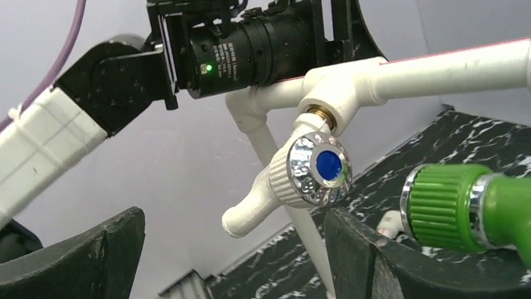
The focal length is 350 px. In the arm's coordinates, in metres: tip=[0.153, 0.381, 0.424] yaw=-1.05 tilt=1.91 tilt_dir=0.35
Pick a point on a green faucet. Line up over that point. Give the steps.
Green faucet: at (506, 219)
Spot straight below the gripper: below the picture
Gap right in the picture ≈ 0.093 m
Gap up in the picture ≈ -0.026 m, after correcting for the viewing angle (in raw pixels, the point is above the landing spot)
Picture right, in the arm's axes = (cos(yaw), sin(yaw)) = (cos(-1.05), sin(-1.05)) = (0.498, -0.867)
Picture up, in the arm's axes = (-sin(yaw), cos(yaw)) = (0.867, 0.498)
Move = gap right × picture right + gap up × picture up = 0.093 × (0.498, -0.867) + (-0.026) × (0.867, 0.498) = (0.024, -0.094) m
Target = tip + move = (0.153, 0.381) + (0.024, -0.094) = (0.177, 0.287) m
Distance to move = √(0.024² + (-0.094)²) = 0.097 m
Already lined up (within 0.02 m)? 0.097 ≥ 0.02, so no
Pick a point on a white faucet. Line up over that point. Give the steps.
White faucet: at (288, 189)
Spot straight below the gripper: below the picture
Gap right in the picture ≈ 0.023 m
Gap up in the picture ≈ 0.027 m
Picture right, in the arm's axes = (cos(yaw), sin(yaw)) = (cos(-1.05), sin(-1.05)) = (0.498, -0.867)
Picture up, in the arm's axes = (-sin(yaw), cos(yaw)) = (0.867, 0.498)
Move = gap right × picture right + gap up × picture up = 0.023 × (0.498, -0.867) + 0.027 × (0.867, 0.498) = (0.035, -0.006) m
Target = tip + move = (0.153, 0.381) + (0.035, -0.006) = (0.188, 0.375) m
Distance to move = √(0.035² + (-0.006)²) = 0.036 m
Already lined up (within 0.02 m)? 0.036 ≥ 0.02, so no
